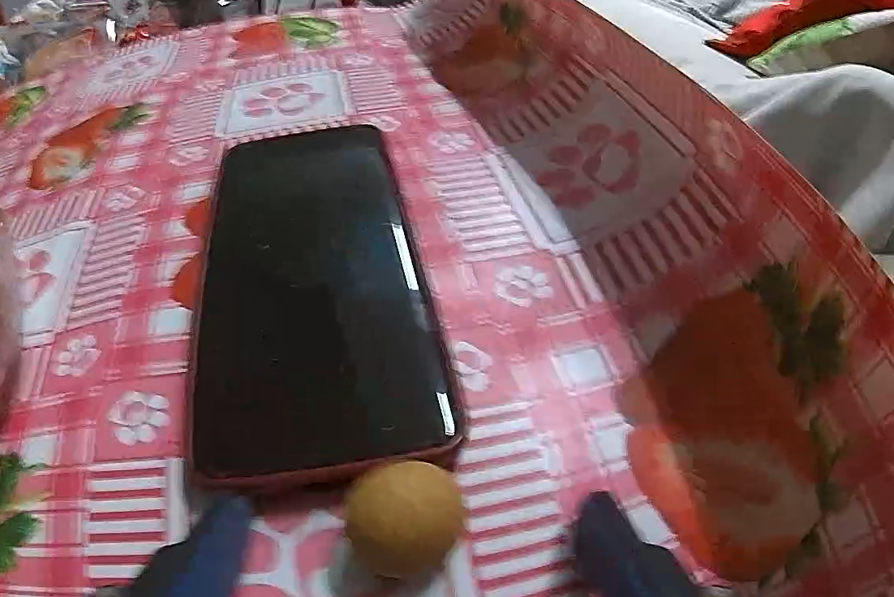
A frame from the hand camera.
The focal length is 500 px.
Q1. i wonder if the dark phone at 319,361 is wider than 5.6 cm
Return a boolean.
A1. True

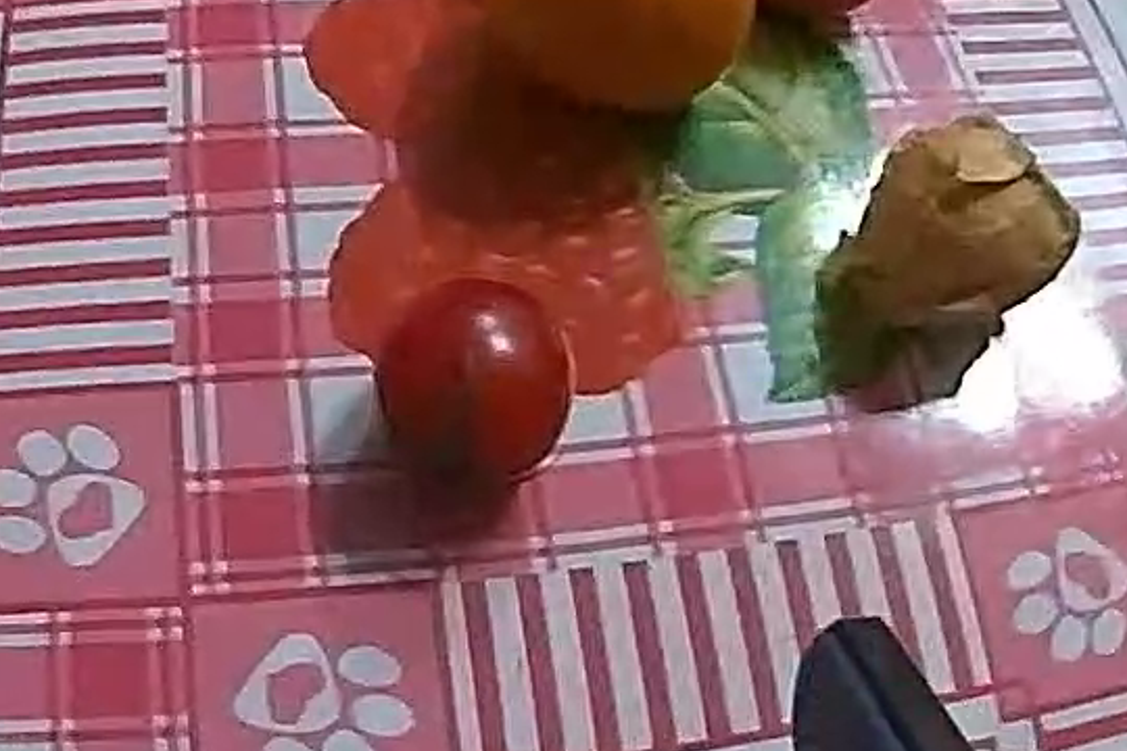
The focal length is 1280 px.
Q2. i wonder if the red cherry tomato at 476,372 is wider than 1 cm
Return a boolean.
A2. True

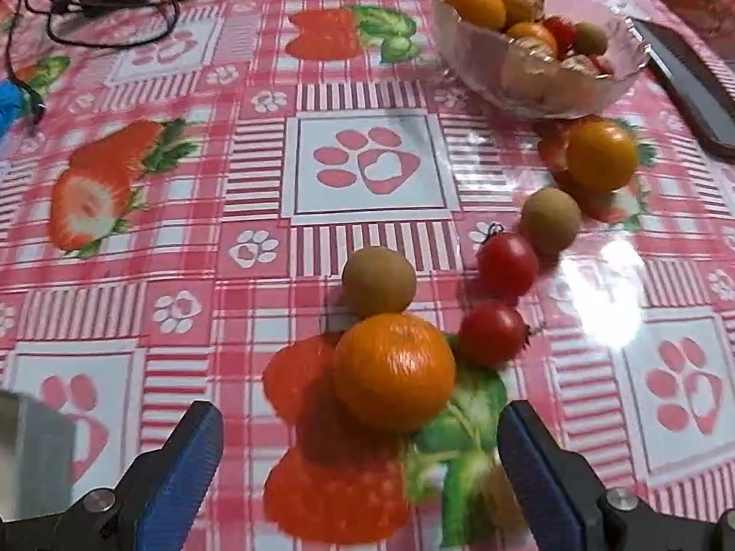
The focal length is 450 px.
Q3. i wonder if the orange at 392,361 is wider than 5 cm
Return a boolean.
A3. False

